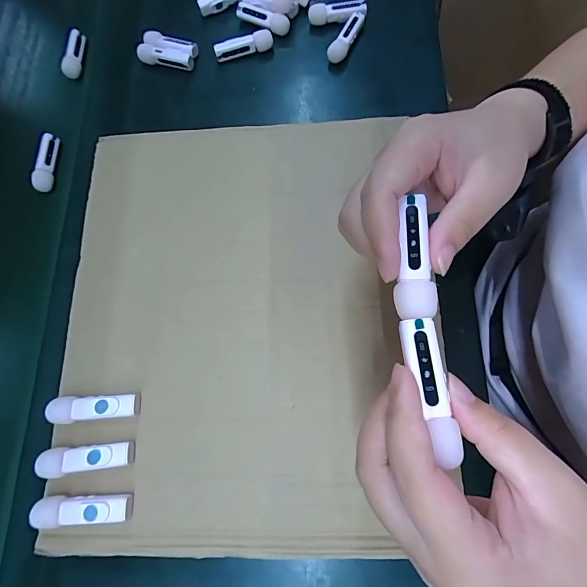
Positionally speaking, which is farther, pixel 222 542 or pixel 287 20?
pixel 287 20

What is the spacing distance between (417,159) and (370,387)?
6.51 inches

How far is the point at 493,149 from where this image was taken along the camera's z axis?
178mm

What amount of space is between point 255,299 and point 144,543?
18.8 centimetres

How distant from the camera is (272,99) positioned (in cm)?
38.5

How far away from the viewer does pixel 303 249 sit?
289 mm

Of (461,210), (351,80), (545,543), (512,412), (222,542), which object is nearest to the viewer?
(545,543)

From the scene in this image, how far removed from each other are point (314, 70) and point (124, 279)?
1.022ft

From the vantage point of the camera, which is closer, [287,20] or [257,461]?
[257,461]

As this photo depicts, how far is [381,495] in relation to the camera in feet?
0.49

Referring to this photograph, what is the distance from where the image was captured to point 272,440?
256 millimetres

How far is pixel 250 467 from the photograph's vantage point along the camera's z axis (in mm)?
252

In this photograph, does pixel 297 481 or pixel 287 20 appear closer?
pixel 297 481

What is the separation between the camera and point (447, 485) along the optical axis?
12.9cm

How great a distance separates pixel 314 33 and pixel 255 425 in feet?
1.43

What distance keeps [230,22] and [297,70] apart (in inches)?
4.39

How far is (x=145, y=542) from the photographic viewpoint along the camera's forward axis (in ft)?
0.80

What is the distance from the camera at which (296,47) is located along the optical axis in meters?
0.41

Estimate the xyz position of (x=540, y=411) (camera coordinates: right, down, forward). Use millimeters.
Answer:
(216, 104, 305)

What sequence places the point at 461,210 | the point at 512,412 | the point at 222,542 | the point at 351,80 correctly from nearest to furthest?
the point at 461,210 → the point at 222,542 → the point at 512,412 → the point at 351,80

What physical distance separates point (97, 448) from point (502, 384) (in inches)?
14.03

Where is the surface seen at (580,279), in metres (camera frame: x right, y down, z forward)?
(0.184, -0.009, 0.224)

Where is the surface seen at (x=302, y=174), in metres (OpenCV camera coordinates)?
(0.008, -0.105, 0.309)
